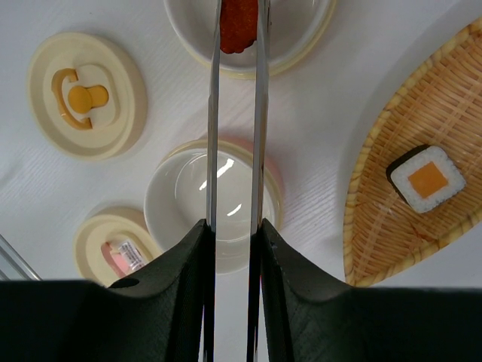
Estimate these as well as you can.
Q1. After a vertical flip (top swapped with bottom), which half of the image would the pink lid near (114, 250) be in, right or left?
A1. left

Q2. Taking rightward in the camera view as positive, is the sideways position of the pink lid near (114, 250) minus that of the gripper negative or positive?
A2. negative

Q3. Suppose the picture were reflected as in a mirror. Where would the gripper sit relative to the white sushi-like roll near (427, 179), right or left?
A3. right

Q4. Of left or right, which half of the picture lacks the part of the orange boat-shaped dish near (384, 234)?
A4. left

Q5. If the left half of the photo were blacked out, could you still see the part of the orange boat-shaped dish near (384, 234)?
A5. yes

